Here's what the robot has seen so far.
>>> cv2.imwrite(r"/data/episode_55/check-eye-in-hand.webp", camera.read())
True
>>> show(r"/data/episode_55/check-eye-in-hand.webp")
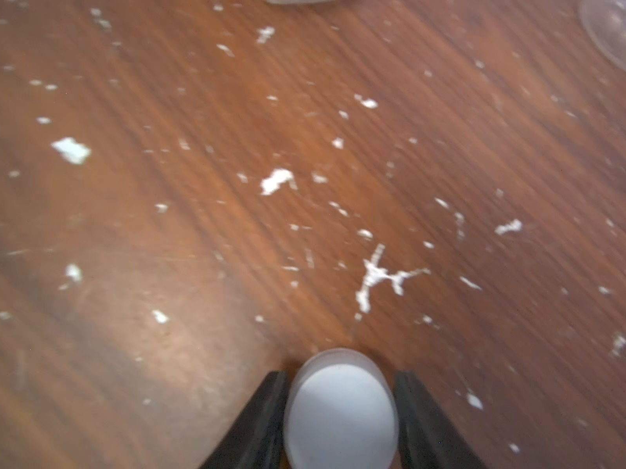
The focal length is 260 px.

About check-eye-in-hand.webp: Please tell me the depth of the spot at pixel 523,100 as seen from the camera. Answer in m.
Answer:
0.135 meters
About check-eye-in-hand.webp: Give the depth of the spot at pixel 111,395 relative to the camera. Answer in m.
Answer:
0.099 meters
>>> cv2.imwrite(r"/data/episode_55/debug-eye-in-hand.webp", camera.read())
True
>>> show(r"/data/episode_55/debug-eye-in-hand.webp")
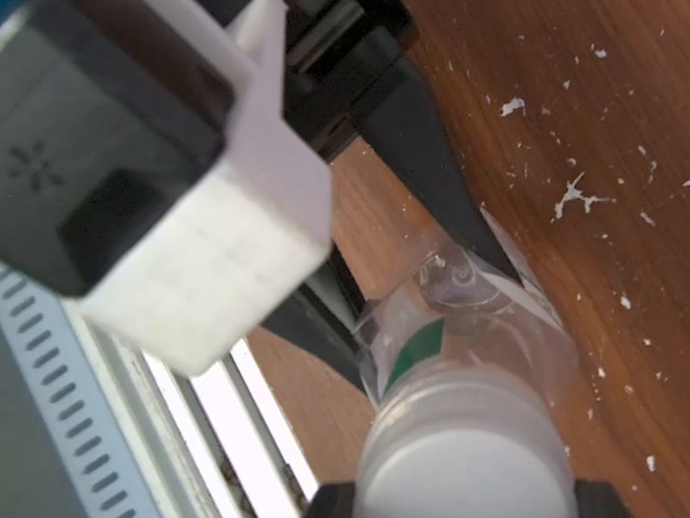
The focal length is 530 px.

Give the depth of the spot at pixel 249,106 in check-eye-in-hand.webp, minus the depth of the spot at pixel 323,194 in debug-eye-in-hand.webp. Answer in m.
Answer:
0.042 meters
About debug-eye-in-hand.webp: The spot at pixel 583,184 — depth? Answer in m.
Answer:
0.276 meters
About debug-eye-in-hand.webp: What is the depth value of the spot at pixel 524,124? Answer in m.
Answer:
0.284 meters
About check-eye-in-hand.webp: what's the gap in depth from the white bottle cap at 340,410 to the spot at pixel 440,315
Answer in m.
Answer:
0.029 meters
